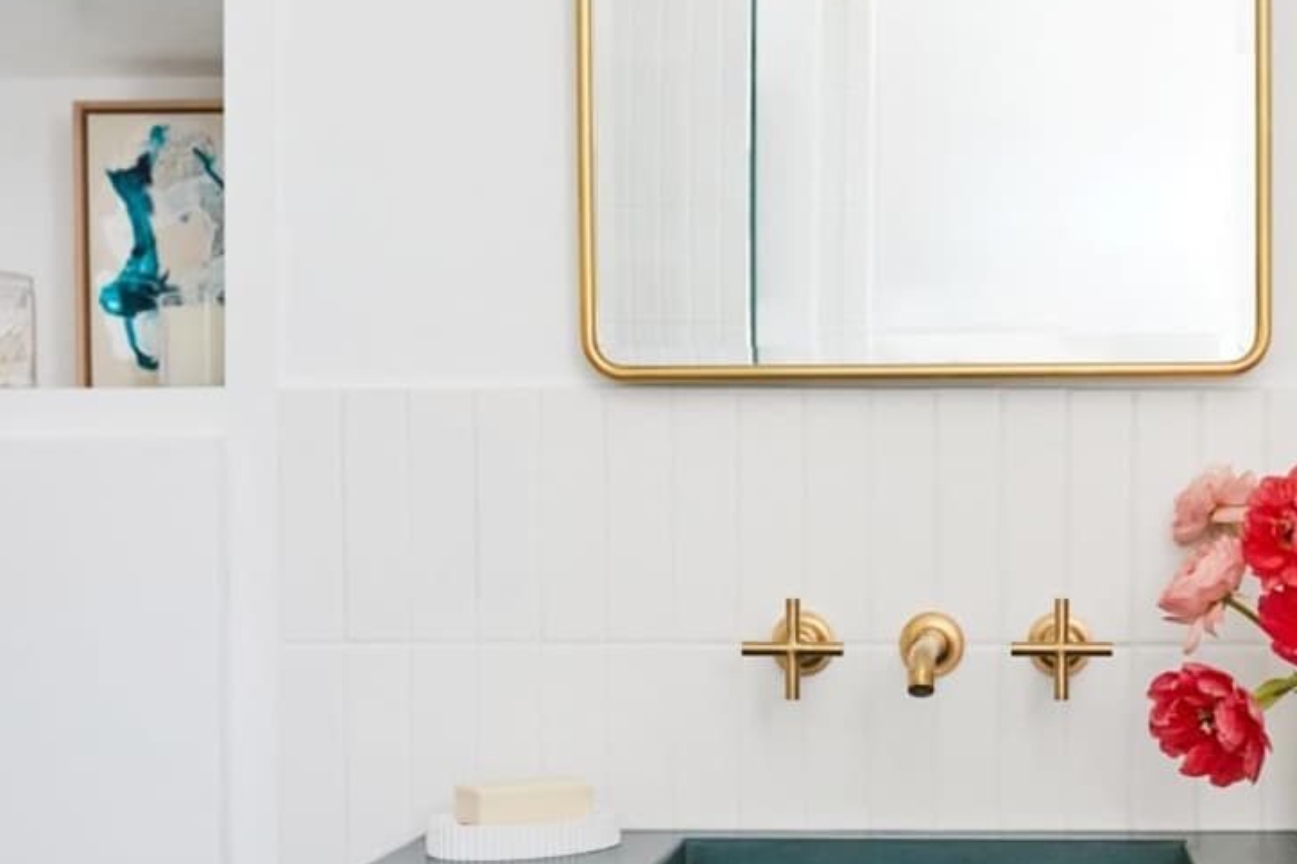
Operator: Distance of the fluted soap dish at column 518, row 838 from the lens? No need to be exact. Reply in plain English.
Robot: The z-distance from the camera to the fluted soap dish at column 518, row 838 is 2.0 metres.
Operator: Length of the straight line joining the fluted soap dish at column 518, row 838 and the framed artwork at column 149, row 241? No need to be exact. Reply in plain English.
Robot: The actual distance between the fluted soap dish at column 518, row 838 and the framed artwork at column 149, row 241 is close to 0.6 metres.
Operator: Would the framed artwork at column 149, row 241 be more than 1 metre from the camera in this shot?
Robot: Yes
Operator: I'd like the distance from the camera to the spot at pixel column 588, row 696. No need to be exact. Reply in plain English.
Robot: Relative to the camera, the spot at pixel column 588, row 696 sits at a depth of 2.1 metres.
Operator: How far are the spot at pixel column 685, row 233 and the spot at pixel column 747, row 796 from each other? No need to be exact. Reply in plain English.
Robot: The spot at pixel column 747, row 796 lies at a distance from the spot at pixel column 685, row 233 of about 0.4 metres.
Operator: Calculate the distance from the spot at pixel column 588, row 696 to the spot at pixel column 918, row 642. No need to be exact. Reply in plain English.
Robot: Straight-line distance, the spot at pixel column 588, row 696 to the spot at pixel column 918, row 642: 0.3 metres.
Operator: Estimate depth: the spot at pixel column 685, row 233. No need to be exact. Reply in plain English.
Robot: The camera is separated from the spot at pixel column 685, row 233 by 2.1 metres.
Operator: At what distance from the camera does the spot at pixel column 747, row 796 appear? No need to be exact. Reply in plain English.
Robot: The spot at pixel column 747, row 796 has a depth from the camera of 2.1 metres.
